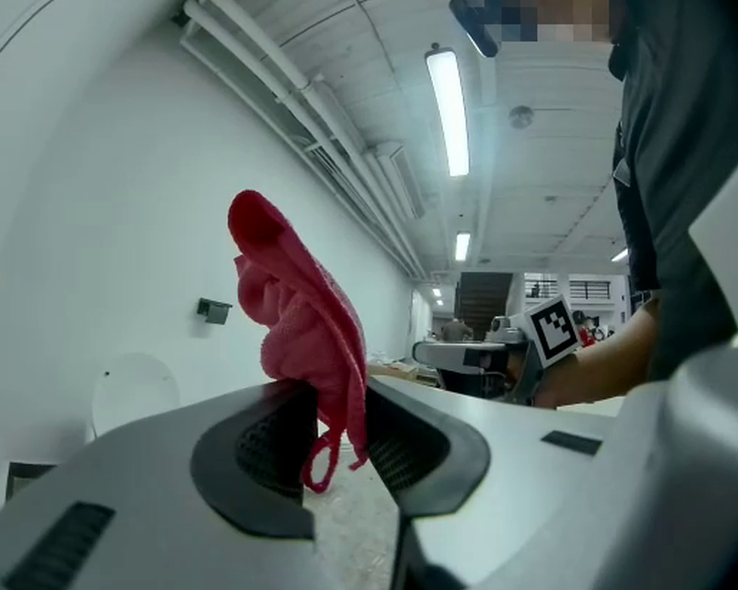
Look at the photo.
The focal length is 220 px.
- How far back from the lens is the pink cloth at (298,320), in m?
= 0.09
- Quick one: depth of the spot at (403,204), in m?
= 2.33
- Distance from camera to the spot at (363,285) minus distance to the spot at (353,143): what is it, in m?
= 1.20
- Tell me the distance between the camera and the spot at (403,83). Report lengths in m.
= 1.18
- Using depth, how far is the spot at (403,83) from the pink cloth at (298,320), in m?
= 1.92
